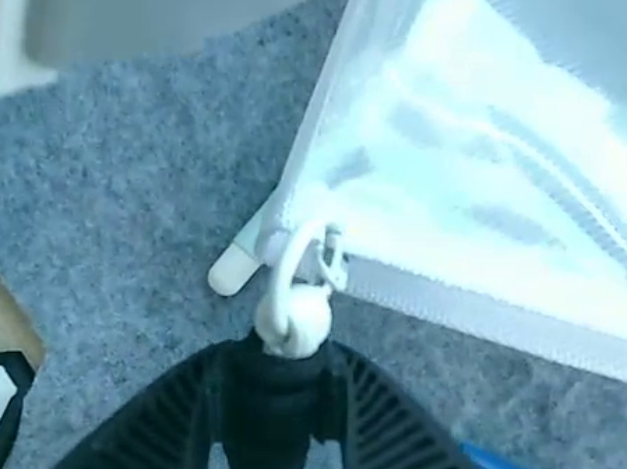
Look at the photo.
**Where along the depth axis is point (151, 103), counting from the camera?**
approximately 0.211 m

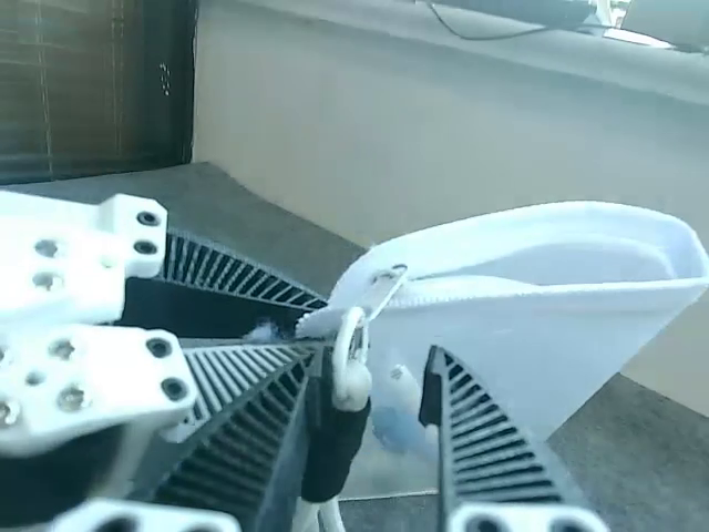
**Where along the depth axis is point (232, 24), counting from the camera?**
approximately 0.652 m

